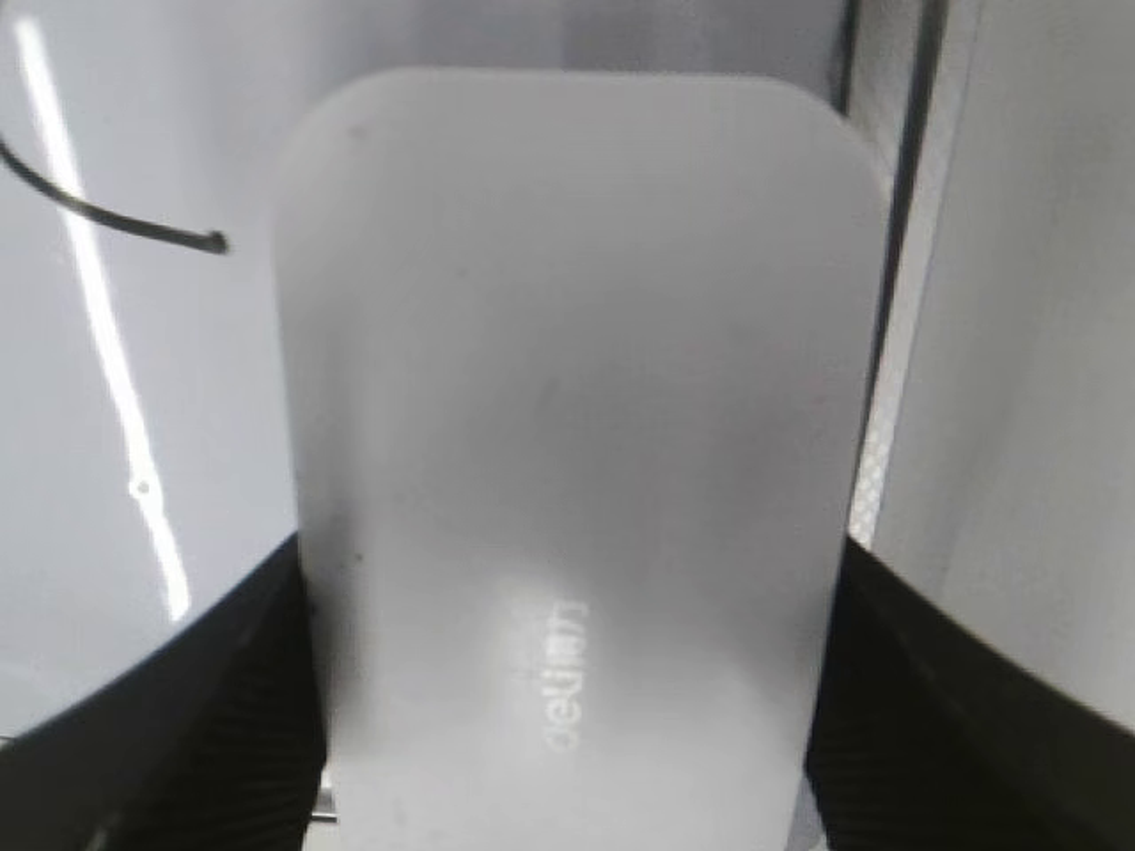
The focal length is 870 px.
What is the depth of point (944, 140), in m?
0.136
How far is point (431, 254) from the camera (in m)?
0.088
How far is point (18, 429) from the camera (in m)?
0.175
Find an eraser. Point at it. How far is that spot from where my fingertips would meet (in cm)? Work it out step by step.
Where the fingertips would meet: pixel (563, 575), depth ≈ 12.1 cm
Eraser: pixel (568, 408), depth ≈ 9.2 cm
Forward = object depth − fingertip depth = 9.2 − 12.1 = -2.9 cm
Right of the fingertips ≈ 0.1 cm
Down from the fingertips ≈ -2.4 cm
Total distance = √(forward² + right² + down²) = √((-2.9)² + 0.1² + (-2.4)²) = 3.8 cm
